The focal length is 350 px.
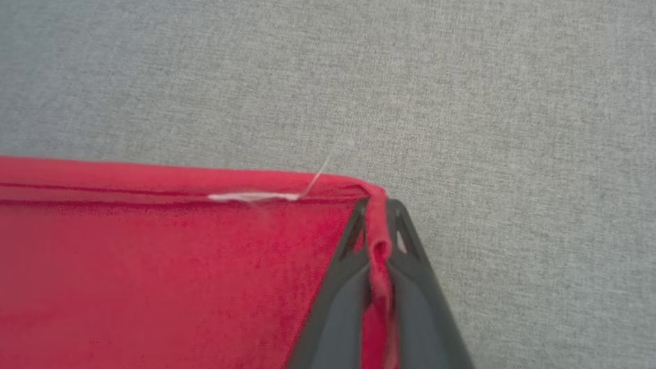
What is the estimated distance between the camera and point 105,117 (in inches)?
7.16

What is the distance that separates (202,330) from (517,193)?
142mm

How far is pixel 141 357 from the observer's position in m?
0.146

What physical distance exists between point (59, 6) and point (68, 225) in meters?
0.142

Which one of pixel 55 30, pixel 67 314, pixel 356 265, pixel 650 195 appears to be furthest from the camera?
pixel 55 30

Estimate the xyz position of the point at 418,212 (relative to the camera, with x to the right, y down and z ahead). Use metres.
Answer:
(0.039, 0.012, 0.144)

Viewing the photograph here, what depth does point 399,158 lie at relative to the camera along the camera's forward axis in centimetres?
15.1

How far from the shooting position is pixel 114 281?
0.154m

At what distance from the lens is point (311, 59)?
173 mm

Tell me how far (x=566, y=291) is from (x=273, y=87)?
15.8 cm

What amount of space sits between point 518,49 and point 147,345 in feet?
0.702

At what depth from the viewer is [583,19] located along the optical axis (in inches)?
6.28

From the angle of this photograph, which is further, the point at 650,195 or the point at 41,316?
the point at 41,316

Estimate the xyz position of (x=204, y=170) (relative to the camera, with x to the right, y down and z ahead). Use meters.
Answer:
(-0.056, -0.006, 0.162)

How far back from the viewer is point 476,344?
127mm

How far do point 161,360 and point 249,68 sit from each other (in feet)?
0.447

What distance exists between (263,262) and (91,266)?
76 millimetres

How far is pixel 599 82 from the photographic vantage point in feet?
0.485

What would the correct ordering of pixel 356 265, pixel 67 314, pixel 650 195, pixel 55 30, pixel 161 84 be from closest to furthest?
pixel 356 265, pixel 650 195, pixel 67 314, pixel 161 84, pixel 55 30

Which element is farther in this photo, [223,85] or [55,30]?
[55,30]

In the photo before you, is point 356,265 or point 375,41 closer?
point 356,265

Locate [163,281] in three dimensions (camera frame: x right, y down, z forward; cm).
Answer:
(-6.8, 4.0, 15.0)

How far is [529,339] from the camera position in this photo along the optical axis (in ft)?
0.410
